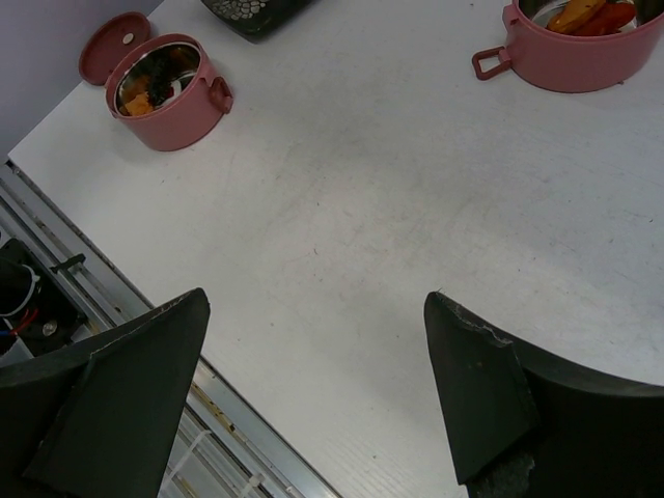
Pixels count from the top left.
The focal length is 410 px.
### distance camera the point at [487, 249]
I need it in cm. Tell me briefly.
The point at [487, 249] sits about 38.0cm away.

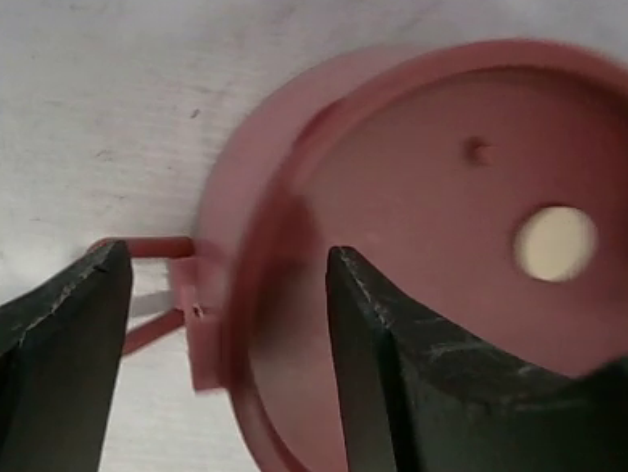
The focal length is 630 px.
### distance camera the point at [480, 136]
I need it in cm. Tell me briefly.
The point at [480, 136] sits about 16.5cm away.

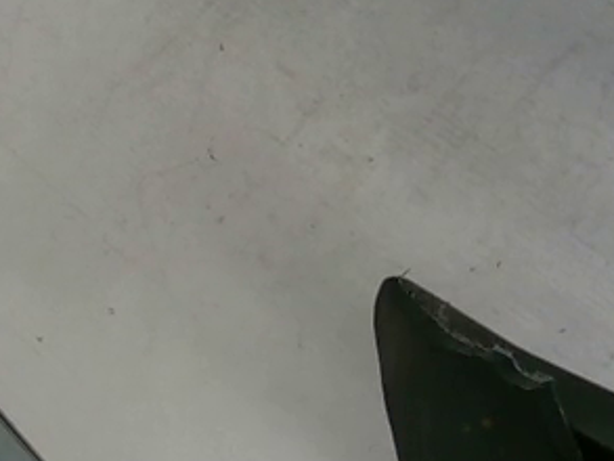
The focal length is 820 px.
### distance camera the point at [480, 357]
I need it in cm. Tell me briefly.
The point at [480, 357] sits about 10.7cm away.

